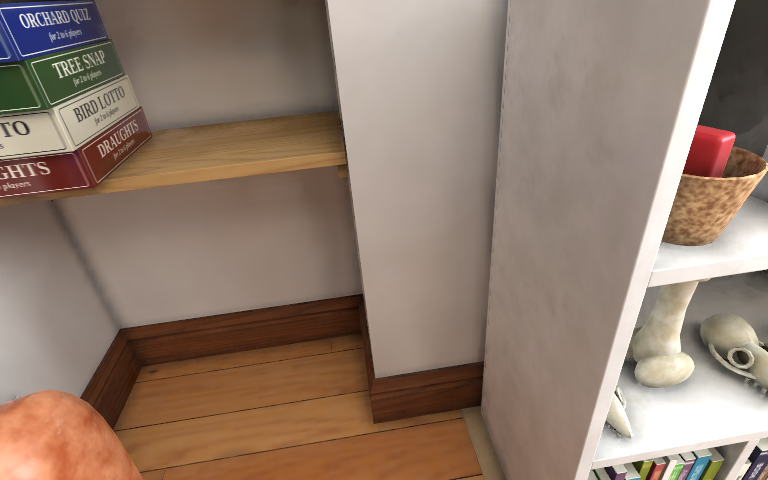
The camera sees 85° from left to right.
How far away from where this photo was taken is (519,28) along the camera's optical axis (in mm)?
593

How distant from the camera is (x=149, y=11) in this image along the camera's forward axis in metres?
0.88

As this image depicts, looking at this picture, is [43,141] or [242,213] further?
[242,213]

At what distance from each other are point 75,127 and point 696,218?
86.4 centimetres

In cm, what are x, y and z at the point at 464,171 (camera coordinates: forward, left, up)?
(79.2, -15.1, 12.8)

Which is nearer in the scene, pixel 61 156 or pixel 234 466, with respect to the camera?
pixel 61 156

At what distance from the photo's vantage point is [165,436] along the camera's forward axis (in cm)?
111.8

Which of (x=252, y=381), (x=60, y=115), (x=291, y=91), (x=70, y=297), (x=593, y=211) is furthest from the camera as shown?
(x=252, y=381)

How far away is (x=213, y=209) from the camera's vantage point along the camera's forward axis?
1.12 metres

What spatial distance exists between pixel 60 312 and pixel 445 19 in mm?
1095

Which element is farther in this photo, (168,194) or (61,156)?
(168,194)

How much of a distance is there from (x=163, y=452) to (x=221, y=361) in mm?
304

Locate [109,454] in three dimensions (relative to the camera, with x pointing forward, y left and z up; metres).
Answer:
(0.761, 0.494, -0.386)

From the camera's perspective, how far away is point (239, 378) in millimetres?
1268

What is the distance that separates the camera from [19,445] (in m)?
0.63

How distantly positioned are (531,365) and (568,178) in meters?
0.35

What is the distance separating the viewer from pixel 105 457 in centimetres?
75.0

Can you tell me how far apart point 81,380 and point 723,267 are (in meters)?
1.33

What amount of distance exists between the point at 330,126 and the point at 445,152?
11.29 inches

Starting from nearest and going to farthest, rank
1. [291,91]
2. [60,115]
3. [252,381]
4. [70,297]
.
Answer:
1. [60,115]
2. [291,91]
3. [70,297]
4. [252,381]

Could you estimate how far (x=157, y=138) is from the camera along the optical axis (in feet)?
3.09

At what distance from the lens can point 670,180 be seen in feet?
1.22

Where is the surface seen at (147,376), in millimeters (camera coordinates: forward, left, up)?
(1302, 728, -420)
